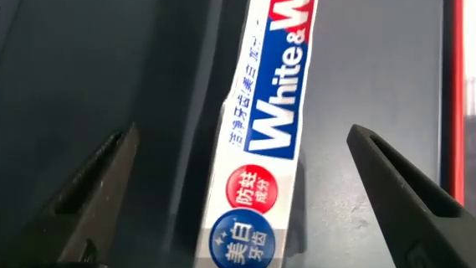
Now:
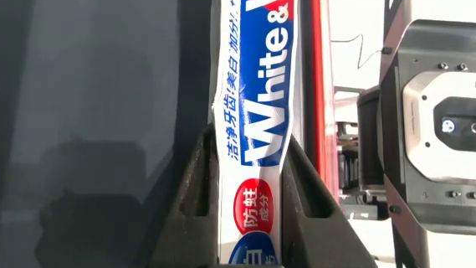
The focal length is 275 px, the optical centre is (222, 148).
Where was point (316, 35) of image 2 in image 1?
[457, 71]
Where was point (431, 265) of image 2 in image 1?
out of view
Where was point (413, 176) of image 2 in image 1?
out of view
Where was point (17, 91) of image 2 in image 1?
[192, 97]
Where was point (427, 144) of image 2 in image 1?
out of view
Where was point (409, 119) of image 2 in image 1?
out of view
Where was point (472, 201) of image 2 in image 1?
out of view
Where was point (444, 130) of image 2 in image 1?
out of view
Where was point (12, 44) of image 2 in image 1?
[189, 58]
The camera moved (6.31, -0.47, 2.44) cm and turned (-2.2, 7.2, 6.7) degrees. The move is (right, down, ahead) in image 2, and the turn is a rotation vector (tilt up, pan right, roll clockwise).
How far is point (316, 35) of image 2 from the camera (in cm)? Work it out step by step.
In image 1: (457, 71)
Lens distortion: small
With the camera's turn undone = (457, 71) rotated by (2.2, -7.2, -6.7) degrees = (395, 44)
Parallax in x = 395 - 316 = 79 px
Pixels from centre = 395 - 222 = 173 px
Depth = (focal length * move right - pixels from centre * move ahead) / parallax = (275 * 6.31 - 173 * 2.44) / 79 = (1735.25 - 422.12) / 79 = 1313.13 / 79 = 16.6 cm
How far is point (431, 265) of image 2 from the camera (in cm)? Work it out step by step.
In image 1: out of view, so can't triangulate
Depth by eye: about 30.3 cm
